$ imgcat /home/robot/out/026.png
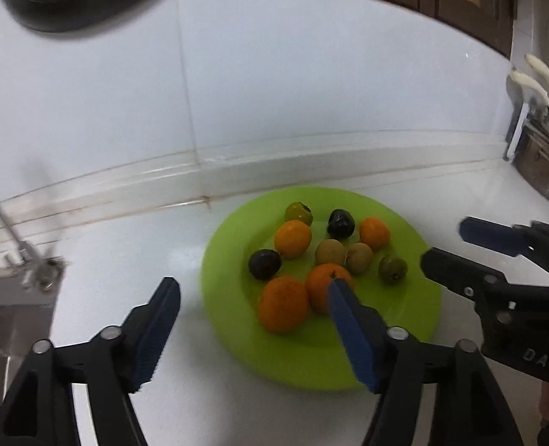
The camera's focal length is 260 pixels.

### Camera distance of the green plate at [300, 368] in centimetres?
Approx. 15.9 centimeters

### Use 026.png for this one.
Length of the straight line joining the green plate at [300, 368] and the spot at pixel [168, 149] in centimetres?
Approx. 25.7 centimeters

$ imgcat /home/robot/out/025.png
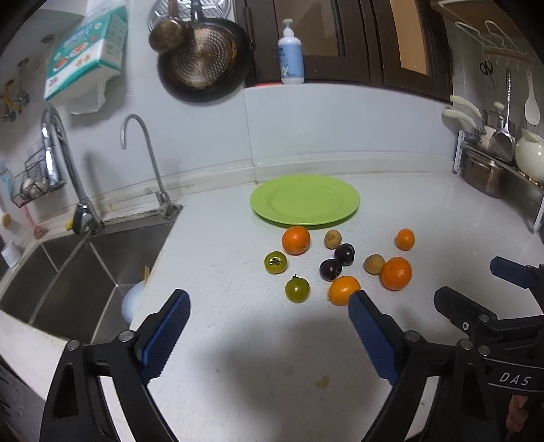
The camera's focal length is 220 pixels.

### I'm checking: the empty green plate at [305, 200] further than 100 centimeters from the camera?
Nope

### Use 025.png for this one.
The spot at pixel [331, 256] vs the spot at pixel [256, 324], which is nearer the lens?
The spot at pixel [256, 324]

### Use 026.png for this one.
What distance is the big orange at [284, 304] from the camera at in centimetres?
Approx. 17.4 centimeters

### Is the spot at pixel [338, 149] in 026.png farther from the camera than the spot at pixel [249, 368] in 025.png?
Yep

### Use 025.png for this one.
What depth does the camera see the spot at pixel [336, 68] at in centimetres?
Approx. 47.4 centimeters

